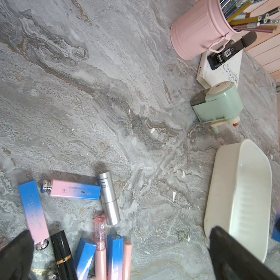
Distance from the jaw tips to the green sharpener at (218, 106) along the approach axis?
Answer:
28.7 centimetres
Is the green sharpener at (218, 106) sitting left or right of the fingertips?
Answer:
right
